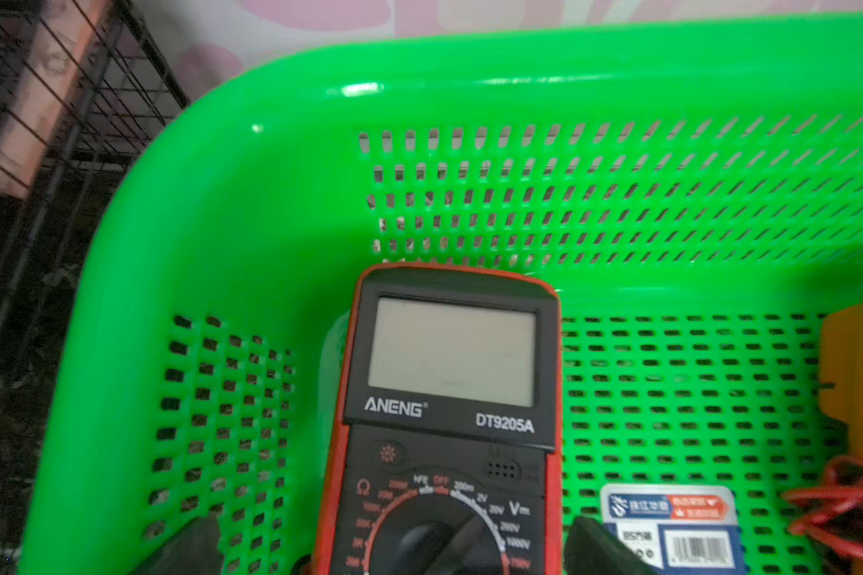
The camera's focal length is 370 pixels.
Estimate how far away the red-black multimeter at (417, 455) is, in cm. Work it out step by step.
Physical size ≈ 8.1 cm
Edge pixels: (330, 451), (560, 464)
Size in the image = √((560 - 330)² + (464 - 451)²) = 230 px
Distance from the camera = focal length · physical size / size in the image = 370 · 8.1 / 230 = 13.0 cm
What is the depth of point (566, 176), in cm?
12.5
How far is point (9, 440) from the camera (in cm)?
18.0
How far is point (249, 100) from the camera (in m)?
0.103
